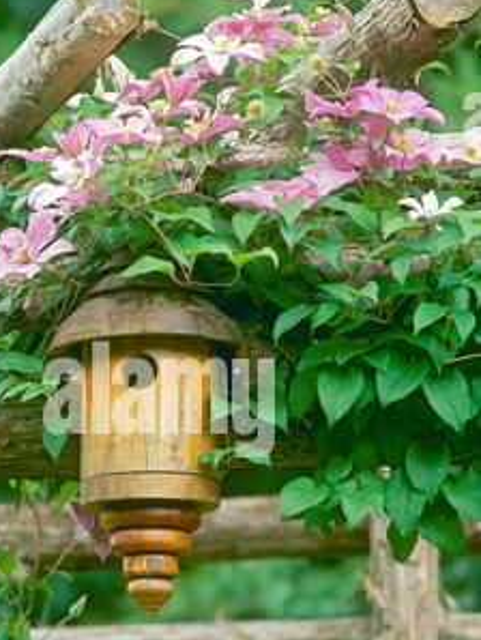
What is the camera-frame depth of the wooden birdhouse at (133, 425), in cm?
361.8
